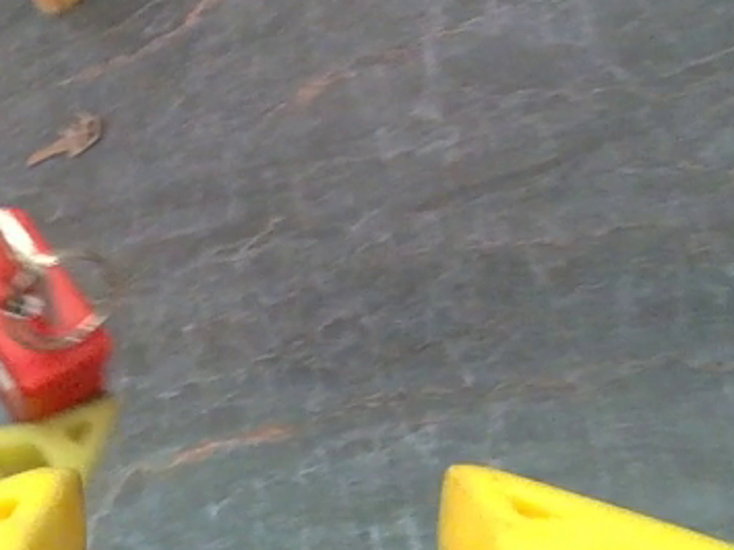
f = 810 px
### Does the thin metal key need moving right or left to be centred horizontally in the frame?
right

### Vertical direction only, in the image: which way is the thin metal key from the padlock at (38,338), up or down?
up

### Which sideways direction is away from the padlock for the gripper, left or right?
right

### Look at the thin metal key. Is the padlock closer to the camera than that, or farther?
closer

